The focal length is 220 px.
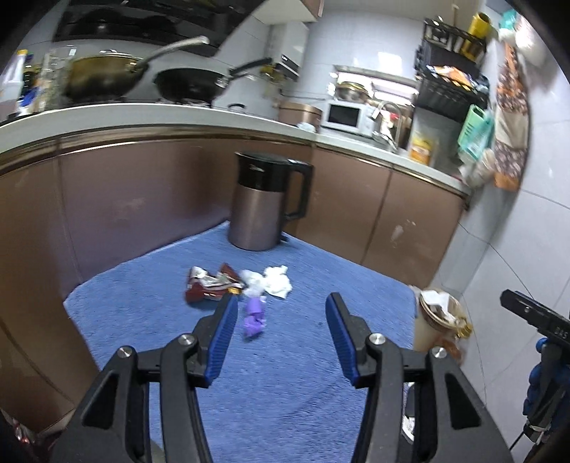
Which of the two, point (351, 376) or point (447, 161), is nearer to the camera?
point (351, 376)

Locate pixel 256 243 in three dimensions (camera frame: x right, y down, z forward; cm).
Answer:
(-6.7, 0.9, 57.2)

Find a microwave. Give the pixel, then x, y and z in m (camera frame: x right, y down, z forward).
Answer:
(346, 115), at (0.506, -0.964, 1.456)

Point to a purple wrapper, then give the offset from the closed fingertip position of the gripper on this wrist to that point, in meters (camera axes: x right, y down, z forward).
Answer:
(254, 316), offset (-0.045, 0.091, 0.211)

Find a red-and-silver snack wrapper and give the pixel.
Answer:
(210, 285)

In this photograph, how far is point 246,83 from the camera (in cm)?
121.0

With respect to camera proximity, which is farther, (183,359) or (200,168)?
(200,168)

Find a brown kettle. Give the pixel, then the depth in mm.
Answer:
[265, 203], 533 mm

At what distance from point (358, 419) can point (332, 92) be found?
194.0 cm

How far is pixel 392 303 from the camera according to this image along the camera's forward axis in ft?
1.517

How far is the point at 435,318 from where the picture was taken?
69.4 cm

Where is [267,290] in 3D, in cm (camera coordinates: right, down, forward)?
(-2.9, 10.4, 43.5)

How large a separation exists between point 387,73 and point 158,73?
64.55 inches

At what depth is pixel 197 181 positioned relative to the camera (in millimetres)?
545

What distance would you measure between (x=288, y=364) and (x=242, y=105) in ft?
3.883

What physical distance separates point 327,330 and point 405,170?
0.978 m

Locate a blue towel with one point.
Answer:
(285, 355)

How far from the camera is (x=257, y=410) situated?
216 mm

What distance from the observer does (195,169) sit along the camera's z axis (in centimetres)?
52.1

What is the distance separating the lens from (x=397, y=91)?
4.350 feet

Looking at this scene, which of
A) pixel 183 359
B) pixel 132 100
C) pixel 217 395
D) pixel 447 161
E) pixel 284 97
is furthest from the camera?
pixel 284 97

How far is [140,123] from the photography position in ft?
1.066
